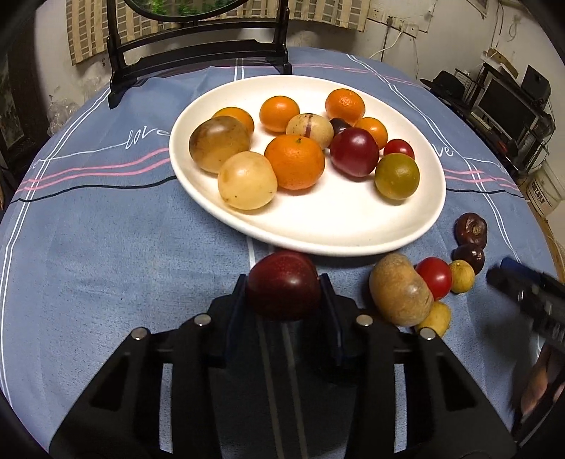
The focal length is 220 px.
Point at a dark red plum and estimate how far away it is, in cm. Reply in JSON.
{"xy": [283, 283], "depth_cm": 9.4}
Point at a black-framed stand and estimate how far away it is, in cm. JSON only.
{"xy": [197, 46], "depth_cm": 29.4}
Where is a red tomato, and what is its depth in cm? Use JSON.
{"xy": [435, 276], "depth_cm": 11.2}
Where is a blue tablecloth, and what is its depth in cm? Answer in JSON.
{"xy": [106, 247], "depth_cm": 12.2}
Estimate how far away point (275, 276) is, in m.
0.095
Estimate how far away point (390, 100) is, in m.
0.301
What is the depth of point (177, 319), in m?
0.107
